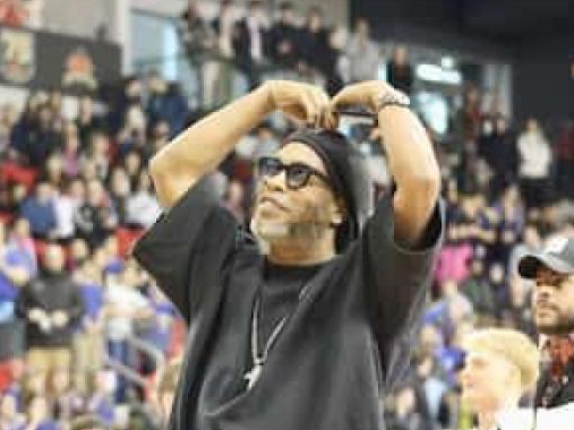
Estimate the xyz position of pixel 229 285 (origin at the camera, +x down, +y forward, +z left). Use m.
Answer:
(0.15, 4.19, 0.12)

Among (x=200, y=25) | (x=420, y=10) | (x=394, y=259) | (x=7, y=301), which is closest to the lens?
(x=394, y=259)

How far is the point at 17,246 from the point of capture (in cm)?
1472

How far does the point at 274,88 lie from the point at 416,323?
604 millimetres

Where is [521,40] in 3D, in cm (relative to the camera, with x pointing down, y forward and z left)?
(-273, 3072, -365)

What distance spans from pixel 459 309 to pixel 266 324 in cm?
1357

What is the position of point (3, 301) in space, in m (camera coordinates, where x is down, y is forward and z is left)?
(0.62, 14.15, 2.04)

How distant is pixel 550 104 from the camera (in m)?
30.1

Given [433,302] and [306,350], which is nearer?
[306,350]

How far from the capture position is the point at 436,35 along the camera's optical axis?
2970cm

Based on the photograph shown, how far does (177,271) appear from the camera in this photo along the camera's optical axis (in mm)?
4268

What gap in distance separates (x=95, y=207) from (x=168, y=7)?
32.9 feet

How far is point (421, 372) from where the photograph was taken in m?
15.8

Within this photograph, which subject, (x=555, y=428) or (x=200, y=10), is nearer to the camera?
(x=555, y=428)

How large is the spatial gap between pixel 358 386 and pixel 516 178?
20019mm

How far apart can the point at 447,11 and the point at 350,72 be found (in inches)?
267

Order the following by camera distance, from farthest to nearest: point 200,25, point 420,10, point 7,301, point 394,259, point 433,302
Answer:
point 420,10 > point 200,25 > point 433,302 > point 7,301 > point 394,259

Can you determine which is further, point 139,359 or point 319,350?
point 139,359

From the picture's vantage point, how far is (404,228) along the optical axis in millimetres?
3930

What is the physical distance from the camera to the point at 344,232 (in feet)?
13.9

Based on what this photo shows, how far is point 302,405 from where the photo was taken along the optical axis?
12.9 feet

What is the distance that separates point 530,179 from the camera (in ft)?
79.6

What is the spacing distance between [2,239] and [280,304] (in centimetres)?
1066
